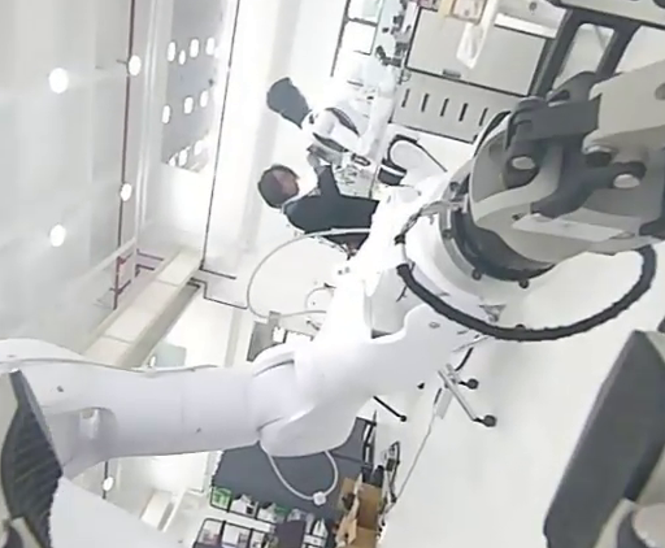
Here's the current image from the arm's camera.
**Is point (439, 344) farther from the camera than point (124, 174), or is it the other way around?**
Point (124, 174) sits farther back.

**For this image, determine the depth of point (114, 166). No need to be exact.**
It's roughly 7.4 m from the lens.

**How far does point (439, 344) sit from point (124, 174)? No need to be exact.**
I'd say 7.8 m.

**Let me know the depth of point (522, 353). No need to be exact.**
2.7 m from the camera.

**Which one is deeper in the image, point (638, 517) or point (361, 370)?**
Point (361, 370) sits farther back.

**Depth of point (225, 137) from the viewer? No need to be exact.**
It's about 7.5 m away.

